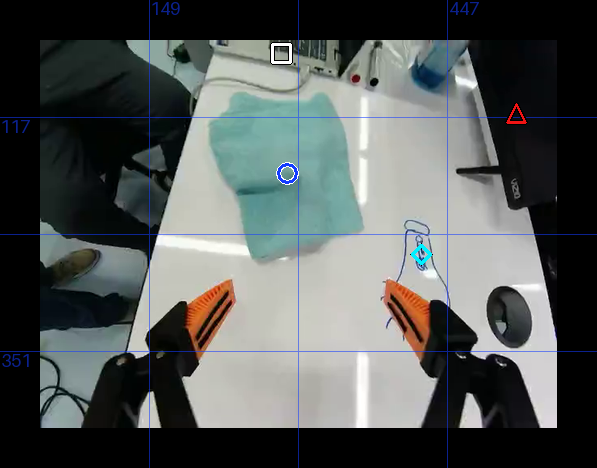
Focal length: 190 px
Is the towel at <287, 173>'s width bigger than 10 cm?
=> yes
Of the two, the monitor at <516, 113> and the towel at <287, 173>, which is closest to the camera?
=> Looks like the towel.
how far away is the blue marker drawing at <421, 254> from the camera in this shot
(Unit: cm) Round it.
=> I'd say 29 cm.
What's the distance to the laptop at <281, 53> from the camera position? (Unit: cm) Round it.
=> It's about 33 cm away.
